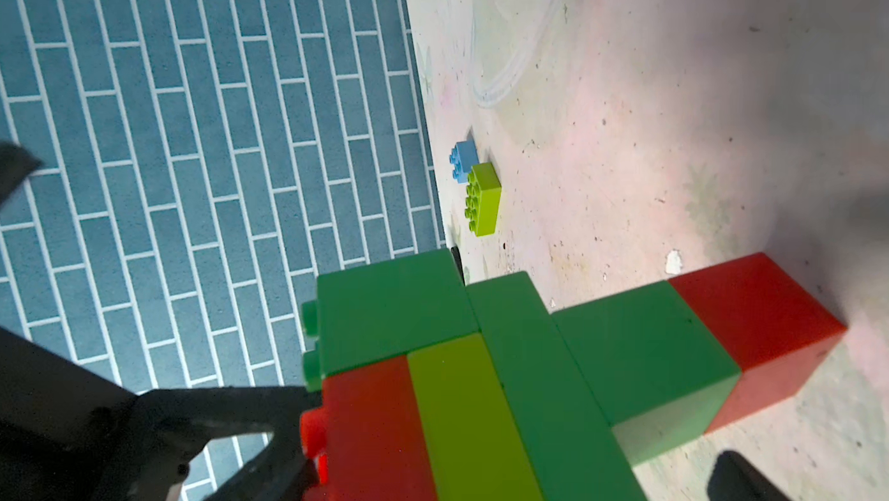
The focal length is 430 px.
distance from the green brick at (394, 306) to the green block at (662, 376) (centimeters) = 6.8
width across the green brick at (394, 306) (centimeters) = 3.7
the green block at (662, 376) camera distance (centimeters) = 10.4
